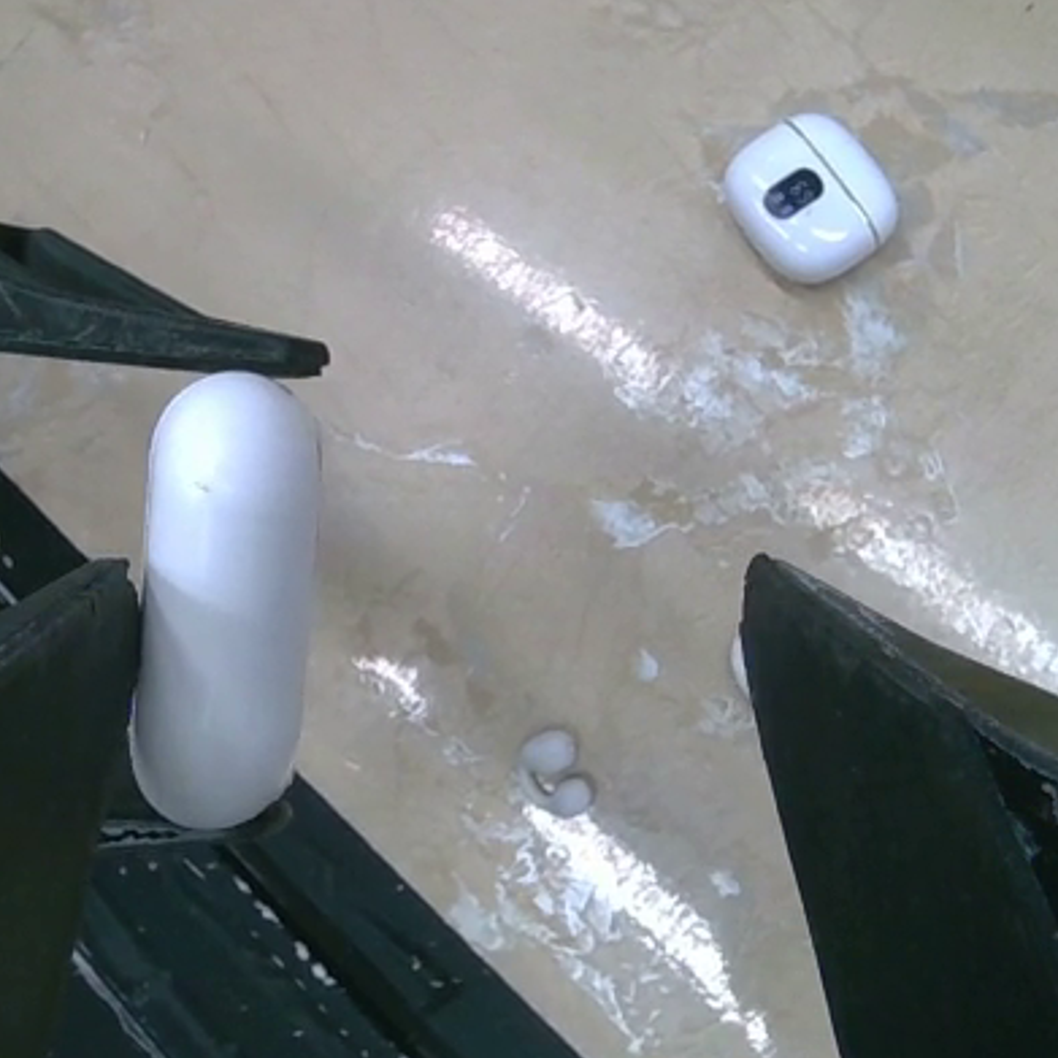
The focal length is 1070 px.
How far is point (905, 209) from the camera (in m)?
0.351
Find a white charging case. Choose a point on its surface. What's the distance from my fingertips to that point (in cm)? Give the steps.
Where the fingertips would meet: pixel (441, 582), depth ≈ 14.9 cm
White charging case: pixel (813, 201), depth ≈ 33.6 cm
Ahead = object depth - fingertip depth = 33.6 - 14.9 = 18.7 cm
Right of the fingertips ≈ 11.6 cm
Down from the fingertips ≈ -9.8 cm
Straight-line distance = sqrt(ahead^2 + right^2 + down^2) = sqrt(18.7^2 + 11.6^2 + (-9.8)^2) = 24.1 cm
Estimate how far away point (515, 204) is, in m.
0.391
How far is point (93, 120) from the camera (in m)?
0.455
